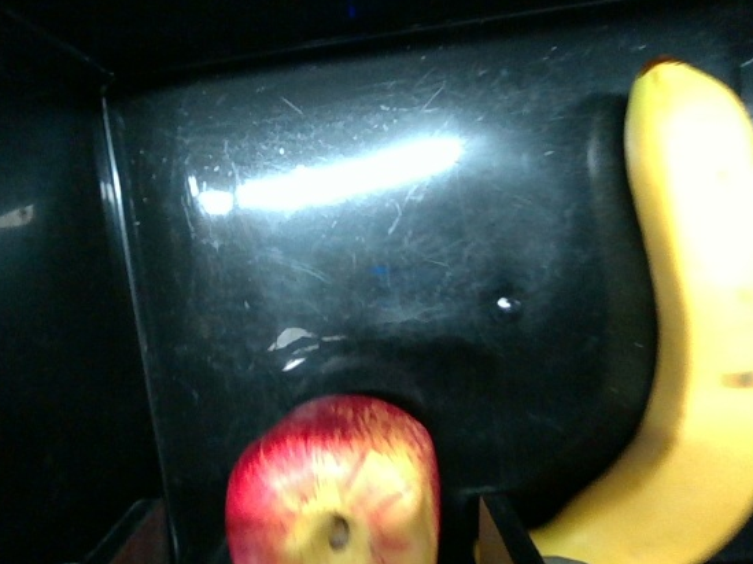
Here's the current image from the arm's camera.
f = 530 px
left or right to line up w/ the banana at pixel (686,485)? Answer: Hmm, right.
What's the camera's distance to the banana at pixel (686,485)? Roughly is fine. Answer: Looks like 18 centimeters.
